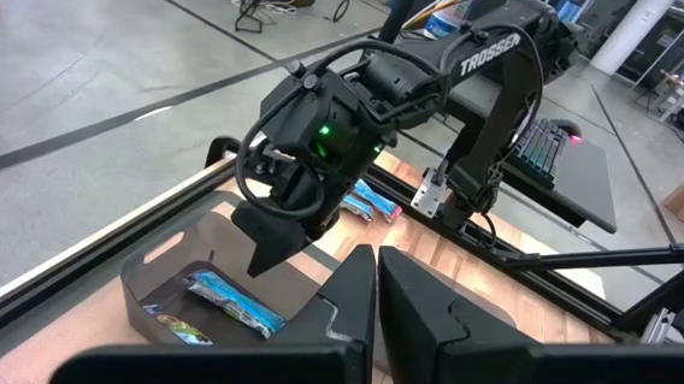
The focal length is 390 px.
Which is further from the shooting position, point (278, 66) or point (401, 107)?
point (278, 66)

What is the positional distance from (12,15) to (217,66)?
1.220m

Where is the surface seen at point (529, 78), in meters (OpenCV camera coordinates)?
(0.252, -0.152, 0.524)

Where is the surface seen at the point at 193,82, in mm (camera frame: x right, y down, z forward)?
(-963, -708, 2514)

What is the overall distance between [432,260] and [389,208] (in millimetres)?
120

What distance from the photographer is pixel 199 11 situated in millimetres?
3420

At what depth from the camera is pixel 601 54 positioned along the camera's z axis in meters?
5.677

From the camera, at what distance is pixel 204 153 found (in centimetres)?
201.7

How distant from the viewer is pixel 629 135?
501.2cm

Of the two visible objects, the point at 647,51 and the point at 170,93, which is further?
the point at 647,51

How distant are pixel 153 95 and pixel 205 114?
31.1 cm

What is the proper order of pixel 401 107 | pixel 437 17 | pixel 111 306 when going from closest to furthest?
pixel 401 107 < pixel 111 306 < pixel 437 17

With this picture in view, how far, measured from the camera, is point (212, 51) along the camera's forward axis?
2.947m

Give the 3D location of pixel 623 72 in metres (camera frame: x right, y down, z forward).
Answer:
(4.188, -1.775, 5.776)

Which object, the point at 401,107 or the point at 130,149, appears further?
the point at 130,149

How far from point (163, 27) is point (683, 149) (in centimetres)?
636.1

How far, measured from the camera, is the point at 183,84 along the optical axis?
2460 millimetres

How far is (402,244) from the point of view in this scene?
2.257ft

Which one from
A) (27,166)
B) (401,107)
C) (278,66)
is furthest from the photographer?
(278,66)

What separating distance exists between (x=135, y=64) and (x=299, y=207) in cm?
256.6

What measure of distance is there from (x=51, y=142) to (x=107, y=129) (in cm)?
25.5

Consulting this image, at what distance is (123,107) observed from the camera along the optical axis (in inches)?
81.48

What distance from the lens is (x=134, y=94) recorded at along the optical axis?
7.209 ft
